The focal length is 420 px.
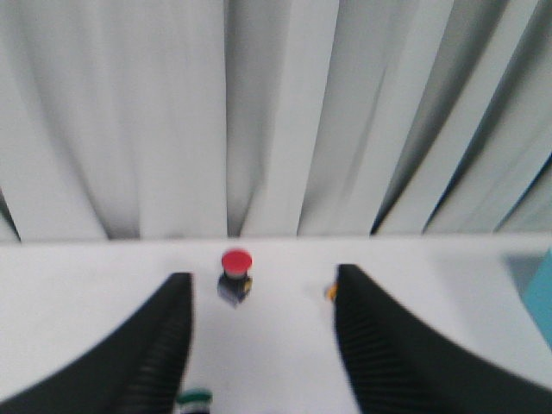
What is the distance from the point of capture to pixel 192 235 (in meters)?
0.63

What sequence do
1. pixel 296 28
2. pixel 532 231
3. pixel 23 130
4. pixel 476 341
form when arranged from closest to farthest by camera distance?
pixel 296 28 → pixel 23 130 → pixel 476 341 → pixel 532 231

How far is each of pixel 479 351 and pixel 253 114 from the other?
1.339ft

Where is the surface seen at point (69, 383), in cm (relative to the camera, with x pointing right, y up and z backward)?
(-3.3, -3.1, -6.8)

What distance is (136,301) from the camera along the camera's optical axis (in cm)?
54.7

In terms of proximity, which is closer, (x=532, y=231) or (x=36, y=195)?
(x=36, y=195)

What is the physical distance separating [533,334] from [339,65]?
0.43 meters

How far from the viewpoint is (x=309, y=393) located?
48.1 cm

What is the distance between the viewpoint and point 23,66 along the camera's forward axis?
0.41 m

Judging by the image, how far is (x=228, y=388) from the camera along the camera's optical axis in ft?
1.56

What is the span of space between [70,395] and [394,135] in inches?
19.48

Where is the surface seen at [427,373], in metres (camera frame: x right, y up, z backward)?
(0.024, -0.030, -0.069)

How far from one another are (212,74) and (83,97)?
0.15 m

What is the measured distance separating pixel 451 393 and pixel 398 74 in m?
0.43

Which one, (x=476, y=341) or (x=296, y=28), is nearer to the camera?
(x=296, y=28)

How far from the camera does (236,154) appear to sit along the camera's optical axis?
543 millimetres

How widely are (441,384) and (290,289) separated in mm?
528

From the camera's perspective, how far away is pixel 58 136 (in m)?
0.48

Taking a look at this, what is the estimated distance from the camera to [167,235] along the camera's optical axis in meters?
0.62

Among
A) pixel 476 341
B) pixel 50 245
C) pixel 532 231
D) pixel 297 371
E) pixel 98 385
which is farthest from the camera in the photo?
pixel 532 231

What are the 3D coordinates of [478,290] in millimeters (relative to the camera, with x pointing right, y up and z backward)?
(289, -146, -610)

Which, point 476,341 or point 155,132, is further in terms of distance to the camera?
point 476,341

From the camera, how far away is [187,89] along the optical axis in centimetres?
44.8
